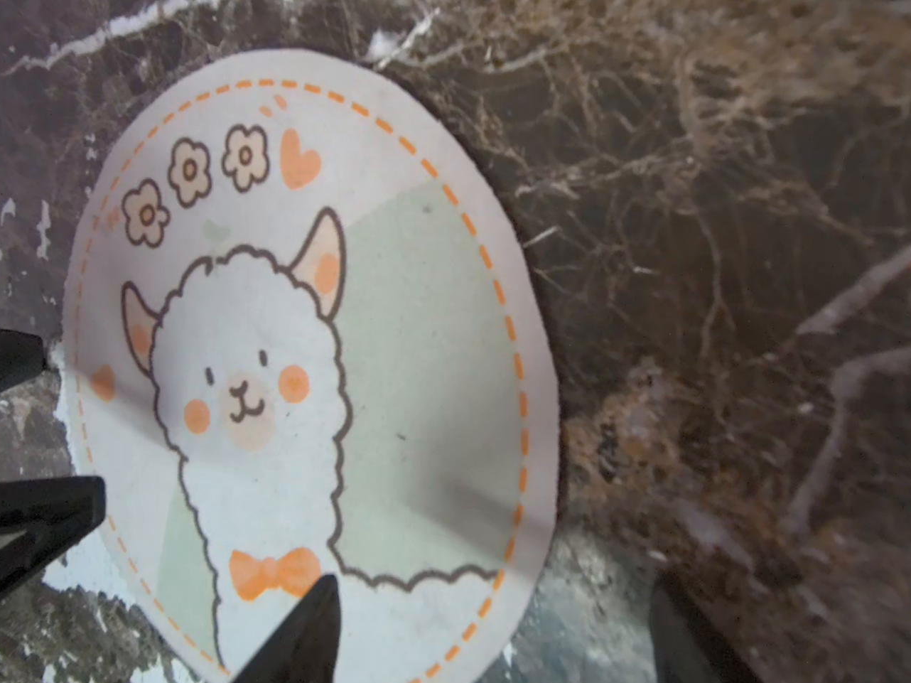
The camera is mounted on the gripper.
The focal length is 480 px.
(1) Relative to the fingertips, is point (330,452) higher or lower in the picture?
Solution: Higher.
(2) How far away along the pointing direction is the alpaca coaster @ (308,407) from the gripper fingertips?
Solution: Approx. 41 mm.
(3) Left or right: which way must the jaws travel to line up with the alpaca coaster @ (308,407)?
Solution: Left.
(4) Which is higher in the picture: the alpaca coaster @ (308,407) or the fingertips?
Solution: The alpaca coaster @ (308,407).
